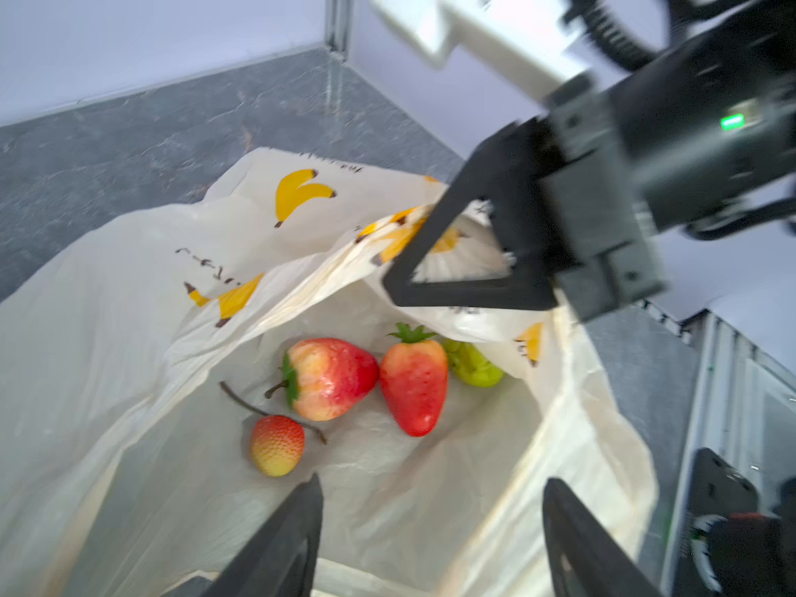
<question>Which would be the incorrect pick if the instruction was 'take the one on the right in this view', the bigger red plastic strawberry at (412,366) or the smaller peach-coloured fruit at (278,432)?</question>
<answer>the smaller peach-coloured fruit</answer>
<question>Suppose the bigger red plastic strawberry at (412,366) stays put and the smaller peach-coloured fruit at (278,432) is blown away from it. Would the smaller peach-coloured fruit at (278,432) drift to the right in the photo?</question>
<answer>no</answer>
